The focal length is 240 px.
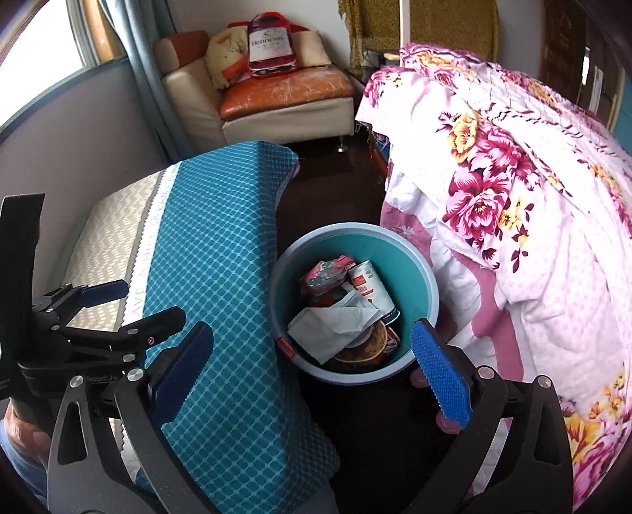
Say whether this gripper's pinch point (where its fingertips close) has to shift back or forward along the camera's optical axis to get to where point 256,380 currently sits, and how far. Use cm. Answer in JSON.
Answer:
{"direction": "forward", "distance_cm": 8.2}

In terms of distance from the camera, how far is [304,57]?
105.3cm

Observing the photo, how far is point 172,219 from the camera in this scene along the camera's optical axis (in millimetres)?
368

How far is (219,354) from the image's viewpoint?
23.1cm

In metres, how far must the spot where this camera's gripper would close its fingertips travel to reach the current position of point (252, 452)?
0.167

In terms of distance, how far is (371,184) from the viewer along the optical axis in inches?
44.09

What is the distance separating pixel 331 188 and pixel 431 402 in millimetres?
986

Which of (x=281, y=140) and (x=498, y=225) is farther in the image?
(x=281, y=140)

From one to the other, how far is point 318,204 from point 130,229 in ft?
2.728

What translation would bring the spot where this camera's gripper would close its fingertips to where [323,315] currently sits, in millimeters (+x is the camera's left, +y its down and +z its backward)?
(-16, 53, -224)

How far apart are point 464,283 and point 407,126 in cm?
33.3

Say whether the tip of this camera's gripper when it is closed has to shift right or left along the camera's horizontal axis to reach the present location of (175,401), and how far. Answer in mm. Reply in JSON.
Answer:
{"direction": "left", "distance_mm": 51}

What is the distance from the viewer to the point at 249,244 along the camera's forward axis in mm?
307

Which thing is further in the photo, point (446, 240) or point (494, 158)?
point (446, 240)

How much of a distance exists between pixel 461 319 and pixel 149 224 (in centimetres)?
60.7

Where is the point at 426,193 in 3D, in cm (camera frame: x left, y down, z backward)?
(-21.8, -11.8, -41.7)

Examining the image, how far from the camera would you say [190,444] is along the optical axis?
0.173 meters

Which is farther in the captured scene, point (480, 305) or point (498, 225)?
point (480, 305)

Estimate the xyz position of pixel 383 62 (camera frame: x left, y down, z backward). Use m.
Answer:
(-0.526, -1.428, -1.319)

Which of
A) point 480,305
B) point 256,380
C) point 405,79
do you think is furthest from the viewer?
point 405,79

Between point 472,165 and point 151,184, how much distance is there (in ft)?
2.075

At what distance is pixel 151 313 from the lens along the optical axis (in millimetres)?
268

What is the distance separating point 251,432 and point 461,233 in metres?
0.352

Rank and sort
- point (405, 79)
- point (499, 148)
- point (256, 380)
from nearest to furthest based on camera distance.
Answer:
point (256, 380) < point (499, 148) < point (405, 79)

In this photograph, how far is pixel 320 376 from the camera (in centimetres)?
25.5

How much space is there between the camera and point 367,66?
1.304 m

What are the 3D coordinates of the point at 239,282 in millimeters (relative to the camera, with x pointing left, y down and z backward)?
(86, 32, -279)
